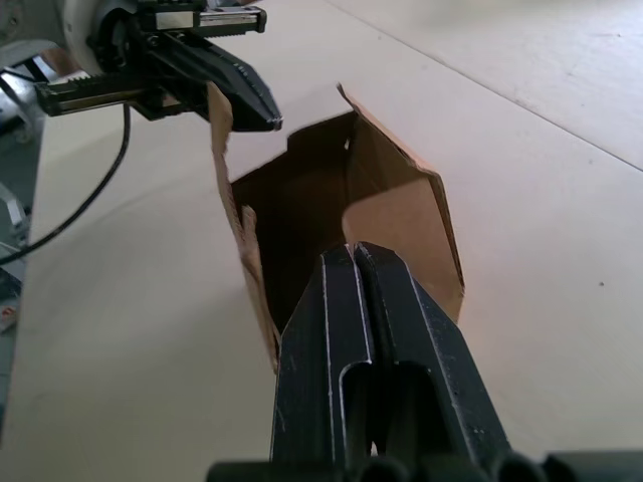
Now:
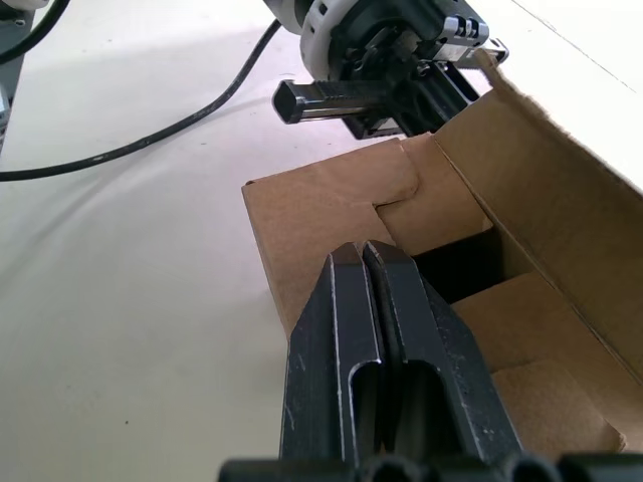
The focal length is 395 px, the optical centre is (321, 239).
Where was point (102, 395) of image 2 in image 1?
[127, 380]
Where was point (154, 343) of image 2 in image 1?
[159, 341]
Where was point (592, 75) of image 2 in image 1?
[477, 92]
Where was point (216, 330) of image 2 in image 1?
[201, 324]
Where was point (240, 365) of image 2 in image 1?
[219, 342]
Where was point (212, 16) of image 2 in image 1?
hidden
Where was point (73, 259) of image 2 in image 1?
[99, 299]
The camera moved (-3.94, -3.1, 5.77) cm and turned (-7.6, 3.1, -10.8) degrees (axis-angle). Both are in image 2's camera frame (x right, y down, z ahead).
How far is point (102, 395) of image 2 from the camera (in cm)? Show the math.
Same point in image 1: (127, 380)
Lens distortion: small
Without the rotation = (127, 380) rotated by (7.6, -3.1, 10.8) degrees = (88, 287)
Disparity in y = 287 − 395 = -108 px
Pixels from centre = 287 − 239 = 48 px
Depth = (focal length × move down − pixels from centre × move ahead) / disparity = (395 × (-3.1) − 48 × 5.77) / (-108) = (-1224.5 − 276.96) / (-108) = -1501.46 / (-108) = 13.9 cm
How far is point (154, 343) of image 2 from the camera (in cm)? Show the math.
Same point in image 1: (159, 341)
Lens distortion: small
Without the rotation = (159, 341) rotated by (7.6, -3.1, 10.8) degrees = (126, 255)
Disparity in y = 255 − 343 = -88 px
Pixels from centre = 255 − 239 = 16 px
Depth = (focal length × move down − pixels from centre × move ahead) / disparity = (395 × (-3.1) − 16 × 5.77) / (-88) = (-1224.5 − 92.32) / (-88) = -1316.82 / (-88) = 15.0 cm
